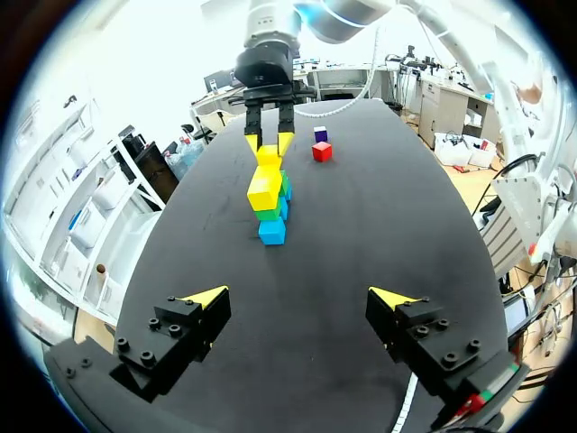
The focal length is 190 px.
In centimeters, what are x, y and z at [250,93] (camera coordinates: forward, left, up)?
(23.7, 7.2, 19.5)

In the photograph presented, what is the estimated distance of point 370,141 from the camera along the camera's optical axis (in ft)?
1.39

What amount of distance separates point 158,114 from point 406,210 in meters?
2.88

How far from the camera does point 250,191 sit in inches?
8.91

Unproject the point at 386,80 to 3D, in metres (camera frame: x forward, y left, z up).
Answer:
(1.972, -1.290, 2.036)

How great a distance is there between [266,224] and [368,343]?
0.667 ft

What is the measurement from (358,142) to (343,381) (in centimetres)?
46.9

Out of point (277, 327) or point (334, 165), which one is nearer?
point (277, 327)

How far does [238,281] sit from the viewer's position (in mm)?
249

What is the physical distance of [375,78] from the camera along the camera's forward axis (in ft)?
6.74

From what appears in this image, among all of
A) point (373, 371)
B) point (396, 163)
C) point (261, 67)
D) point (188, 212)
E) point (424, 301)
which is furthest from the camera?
point (188, 212)

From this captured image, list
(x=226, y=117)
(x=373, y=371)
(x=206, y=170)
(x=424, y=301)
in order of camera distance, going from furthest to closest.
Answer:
1. (x=226, y=117)
2. (x=206, y=170)
3. (x=373, y=371)
4. (x=424, y=301)

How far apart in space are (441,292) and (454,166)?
1.94 metres

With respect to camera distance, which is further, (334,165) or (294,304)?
(334,165)

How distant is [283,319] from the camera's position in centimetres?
20.6

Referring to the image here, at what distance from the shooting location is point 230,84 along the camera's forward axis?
216.6 cm

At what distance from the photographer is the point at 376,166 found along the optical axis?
14.00 inches

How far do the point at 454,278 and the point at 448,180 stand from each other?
218 mm

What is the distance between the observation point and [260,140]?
271mm

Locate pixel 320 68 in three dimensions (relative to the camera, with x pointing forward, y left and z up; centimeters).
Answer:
(186.9, -30.1, 198.9)

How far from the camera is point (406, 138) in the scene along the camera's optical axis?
41.2cm

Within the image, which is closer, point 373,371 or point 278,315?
point 373,371

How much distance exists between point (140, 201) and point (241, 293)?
203.2cm
